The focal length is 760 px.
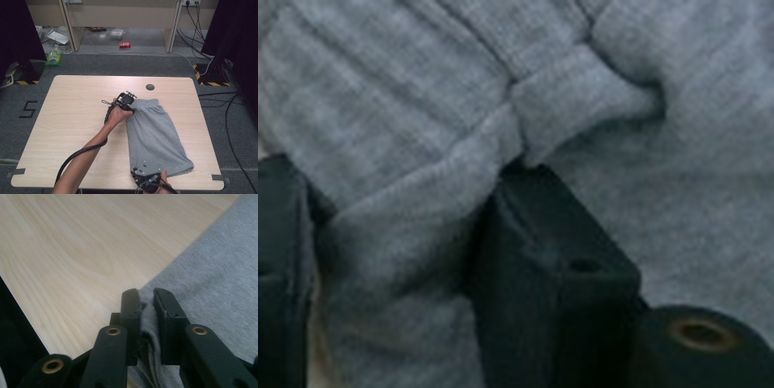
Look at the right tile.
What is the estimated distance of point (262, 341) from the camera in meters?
0.07

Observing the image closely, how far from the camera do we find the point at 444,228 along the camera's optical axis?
0.298 ft

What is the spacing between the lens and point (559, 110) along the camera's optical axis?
0.10 m

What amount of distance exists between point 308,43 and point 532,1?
0.03 m

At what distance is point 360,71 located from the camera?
3.69 inches

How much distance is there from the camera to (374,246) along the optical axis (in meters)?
0.09

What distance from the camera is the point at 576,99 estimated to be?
0.312 ft

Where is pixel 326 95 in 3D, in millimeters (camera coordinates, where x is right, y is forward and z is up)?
(-24, 94, 12)

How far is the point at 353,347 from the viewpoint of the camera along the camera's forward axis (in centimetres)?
9.5

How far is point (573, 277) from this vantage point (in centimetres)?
7.5

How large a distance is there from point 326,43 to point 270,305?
1.55 inches

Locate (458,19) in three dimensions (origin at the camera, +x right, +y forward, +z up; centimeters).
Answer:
(-0.7, 9.5, 2.2)

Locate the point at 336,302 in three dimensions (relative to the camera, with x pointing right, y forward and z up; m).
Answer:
(-0.022, 0.093, -0.014)

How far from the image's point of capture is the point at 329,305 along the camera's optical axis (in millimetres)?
93

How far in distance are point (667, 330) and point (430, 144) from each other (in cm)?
3.4
